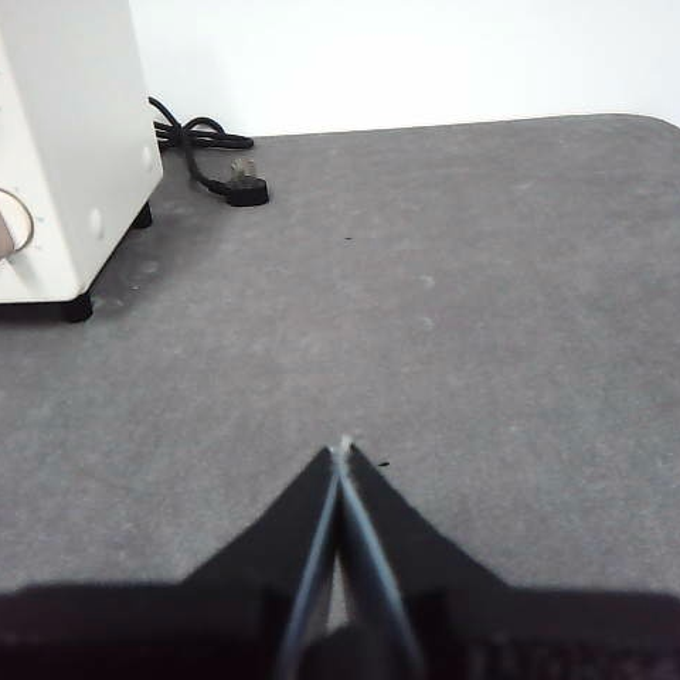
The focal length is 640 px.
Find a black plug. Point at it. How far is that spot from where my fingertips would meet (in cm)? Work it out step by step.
Where the fingertips would meet: at (343, 460), depth ≈ 13.4 cm
Black plug: at (245, 187), depth ≈ 55.2 cm
Ahead = object depth - fingertip depth = 55.2 - 13.4 = 41.8 cm
Right of the fingertips ≈ -8.5 cm
Down from the fingertips ≈ -15.6 cm
Total distance = √(ahead² + right² + down²) = √(41.8² + (-8.5)² + (-15.6)²) = 45.4 cm
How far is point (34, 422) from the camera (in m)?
0.324
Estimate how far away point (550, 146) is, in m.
0.656
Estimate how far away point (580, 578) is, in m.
0.242
